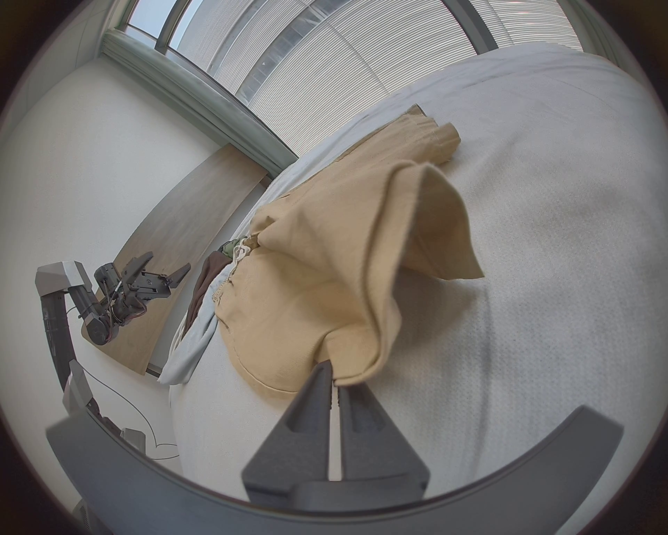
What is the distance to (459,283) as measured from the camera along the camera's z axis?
8.3 centimetres

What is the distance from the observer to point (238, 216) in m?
1.13

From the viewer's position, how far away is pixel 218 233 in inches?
39.22

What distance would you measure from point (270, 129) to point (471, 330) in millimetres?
1535

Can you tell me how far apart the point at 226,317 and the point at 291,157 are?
4.107 feet

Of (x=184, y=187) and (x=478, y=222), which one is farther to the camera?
(x=184, y=187)

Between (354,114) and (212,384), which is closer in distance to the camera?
(212,384)

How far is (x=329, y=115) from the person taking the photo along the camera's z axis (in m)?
0.93

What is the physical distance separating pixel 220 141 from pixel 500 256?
1649 millimetres

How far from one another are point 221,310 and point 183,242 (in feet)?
2.65

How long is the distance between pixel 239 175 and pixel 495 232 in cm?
141.0

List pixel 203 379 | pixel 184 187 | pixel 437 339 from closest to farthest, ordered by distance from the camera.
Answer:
1. pixel 437 339
2. pixel 203 379
3. pixel 184 187

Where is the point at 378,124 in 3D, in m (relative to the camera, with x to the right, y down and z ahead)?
(0.109, -0.348, 0.361)

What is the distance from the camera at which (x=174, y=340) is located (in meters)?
0.62

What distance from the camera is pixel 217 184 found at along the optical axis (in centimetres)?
98.0

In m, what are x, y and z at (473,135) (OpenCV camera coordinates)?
(0.139, -0.131, 0.125)

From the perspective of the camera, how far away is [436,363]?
0.07 meters

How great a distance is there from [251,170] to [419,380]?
4.870 feet

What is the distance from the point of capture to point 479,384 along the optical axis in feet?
0.17

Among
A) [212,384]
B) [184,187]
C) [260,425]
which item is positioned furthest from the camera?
[184,187]

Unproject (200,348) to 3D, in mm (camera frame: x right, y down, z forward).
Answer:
(-293, 177, 322)

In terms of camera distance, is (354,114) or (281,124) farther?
(281,124)

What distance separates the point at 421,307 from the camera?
9.1 centimetres
